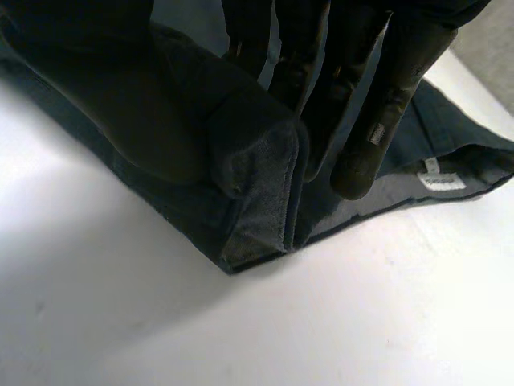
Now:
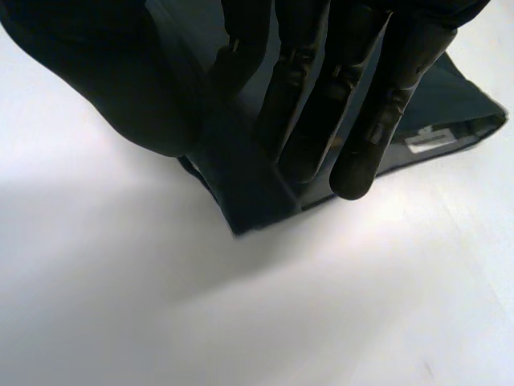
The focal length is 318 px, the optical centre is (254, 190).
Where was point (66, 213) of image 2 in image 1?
out of view
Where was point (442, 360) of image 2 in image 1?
out of view
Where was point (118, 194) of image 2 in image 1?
out of view
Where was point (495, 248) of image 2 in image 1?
[488, 279]
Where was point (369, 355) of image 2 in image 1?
out of view
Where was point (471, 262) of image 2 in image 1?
[471, 303]
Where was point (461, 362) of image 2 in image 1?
out of view
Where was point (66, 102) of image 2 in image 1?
out of view
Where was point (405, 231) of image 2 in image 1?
[389, 272]
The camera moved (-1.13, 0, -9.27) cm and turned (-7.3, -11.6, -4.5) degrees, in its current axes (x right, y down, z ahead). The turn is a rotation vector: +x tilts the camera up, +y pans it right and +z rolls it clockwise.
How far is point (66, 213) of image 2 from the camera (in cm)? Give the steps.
In image 1: out of view, so can't triangulate
Depth by eye ≈ 22.2 cm
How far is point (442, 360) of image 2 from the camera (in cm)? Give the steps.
In image 1: out of view, so can't triangulate
Depth by eye ≈ 24.5 cm
